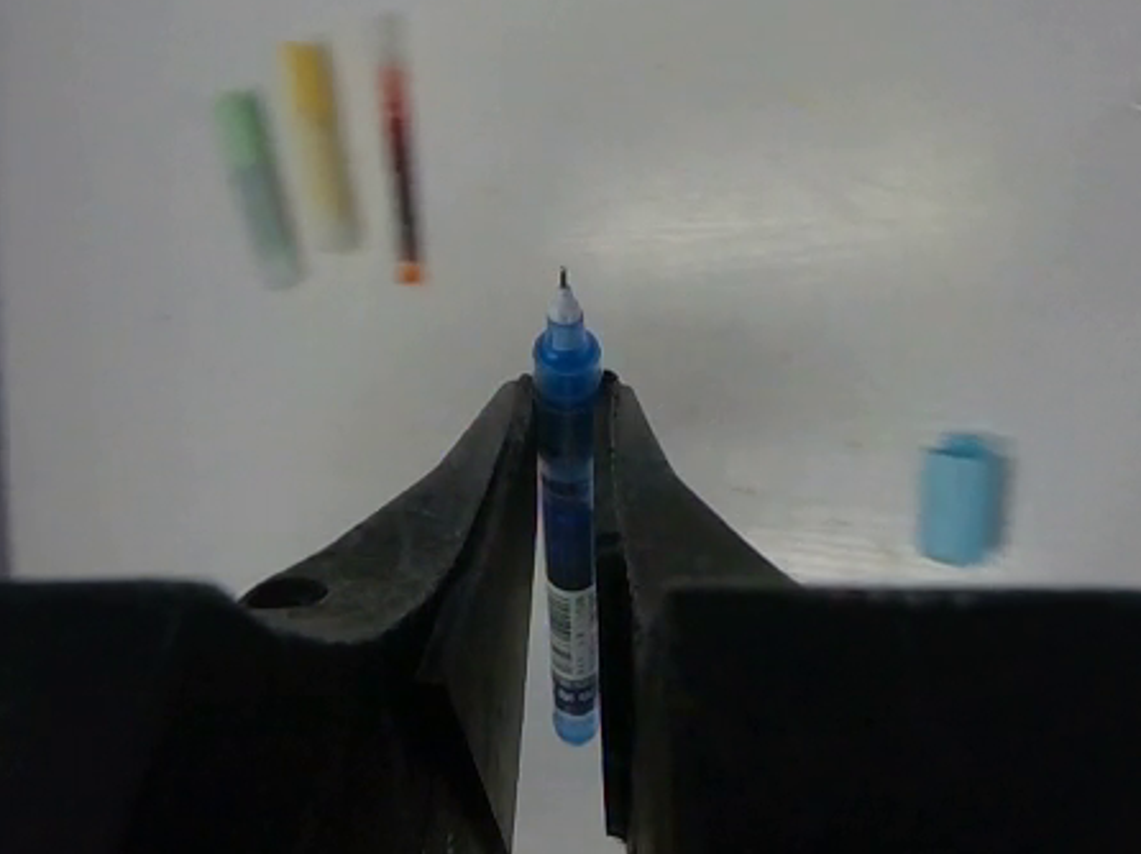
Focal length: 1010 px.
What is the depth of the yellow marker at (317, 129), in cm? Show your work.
Real size ≈ 11.5 cm
Endpoints: (302, 44), (338, 248)
Apparent size = √((338 − 302)² + (248 − 44)²) = 207 px
Depth = focal length × real size ÷ apparent size = 1010 × 11.5 ÷ 207 = 56.1 cm
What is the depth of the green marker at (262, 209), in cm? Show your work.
Real size ≈ 12.1 cm
Endpoints: (233, 90), (282, 286)
Apparent size = √((282 − 233)² + (286 − 90)²) = 202 px
Depth = focal length × real size ÷ apparent size = 1010 × 12.1 ÷ 202 = 60.5 cm
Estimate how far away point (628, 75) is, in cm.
44.3
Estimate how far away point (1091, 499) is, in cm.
34.6
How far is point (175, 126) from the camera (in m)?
0.622
